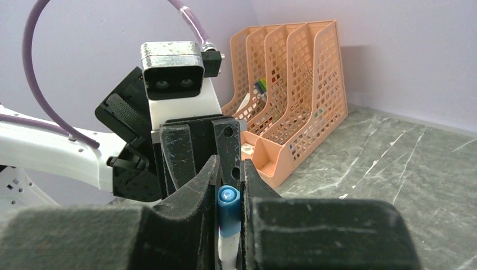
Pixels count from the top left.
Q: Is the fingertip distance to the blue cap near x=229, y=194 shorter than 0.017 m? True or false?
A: false
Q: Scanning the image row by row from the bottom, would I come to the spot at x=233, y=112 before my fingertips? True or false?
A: false
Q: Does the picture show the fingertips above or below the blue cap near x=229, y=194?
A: above
